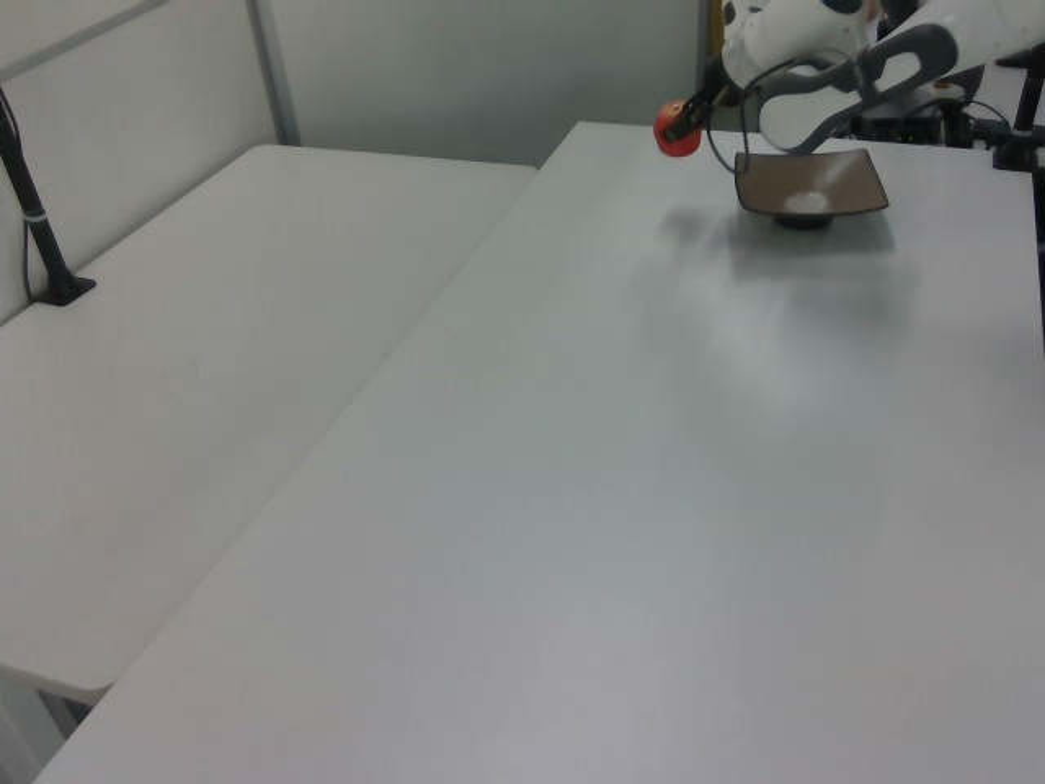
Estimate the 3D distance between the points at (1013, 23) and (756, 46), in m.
0.330
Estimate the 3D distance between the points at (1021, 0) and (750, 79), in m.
0.369
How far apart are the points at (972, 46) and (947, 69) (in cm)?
3.1
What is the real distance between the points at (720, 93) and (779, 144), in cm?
17.8
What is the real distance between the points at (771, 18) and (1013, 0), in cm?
30.4
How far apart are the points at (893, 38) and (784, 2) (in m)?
0.177
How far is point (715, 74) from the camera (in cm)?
134.3
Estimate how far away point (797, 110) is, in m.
1.174
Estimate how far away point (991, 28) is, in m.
1.025
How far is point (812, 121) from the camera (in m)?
1.173
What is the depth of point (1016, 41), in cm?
102.9
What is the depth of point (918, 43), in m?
1.056
